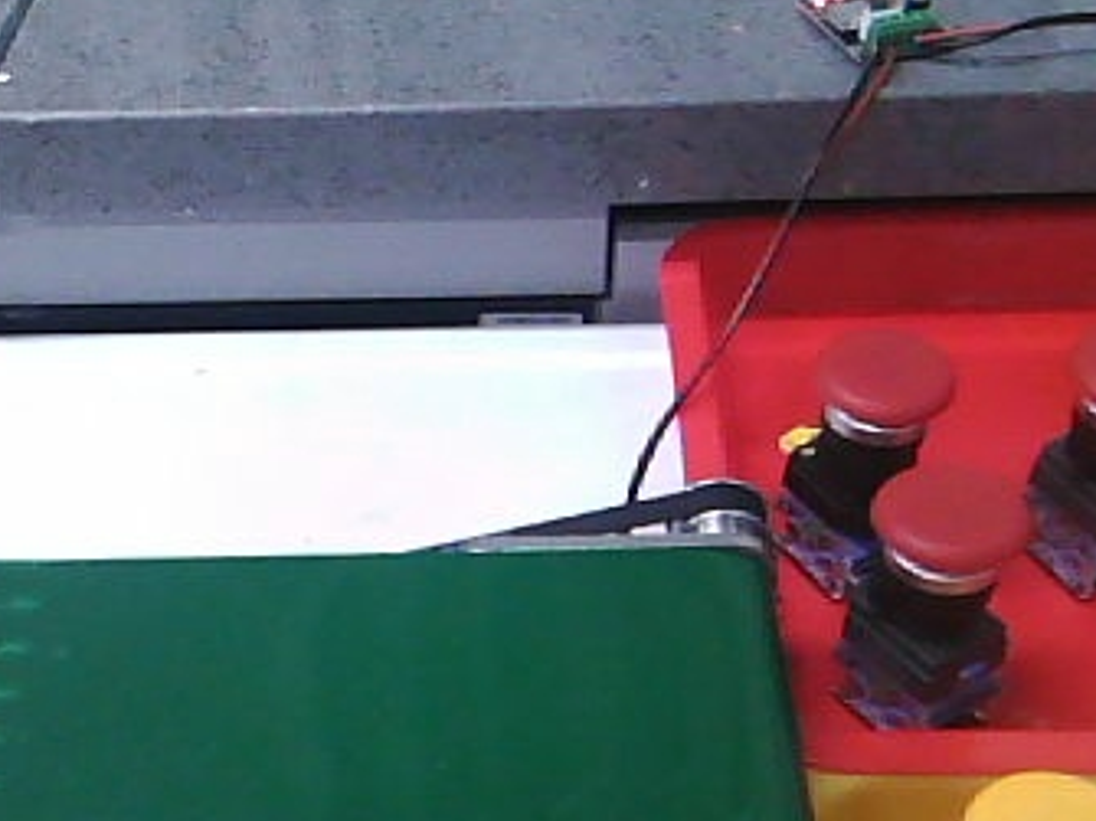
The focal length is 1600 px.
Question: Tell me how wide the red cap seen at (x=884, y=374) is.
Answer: Probably around 3.6 cm.

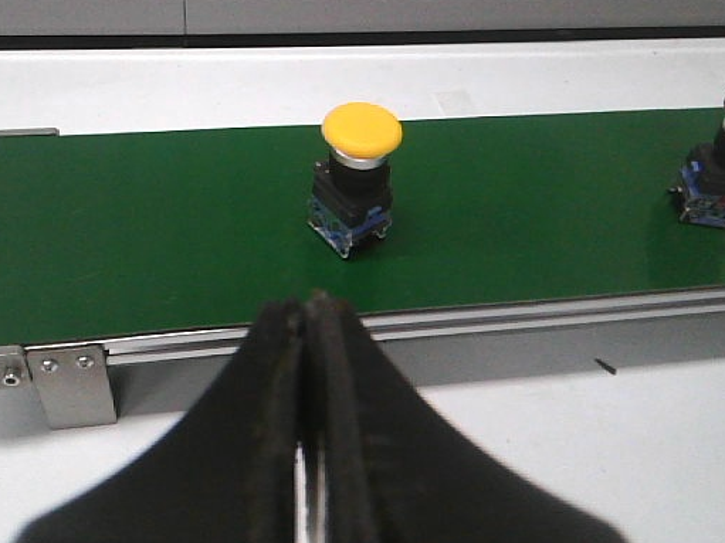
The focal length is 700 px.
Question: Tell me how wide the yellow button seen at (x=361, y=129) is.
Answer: Probably around 3.8 cm.

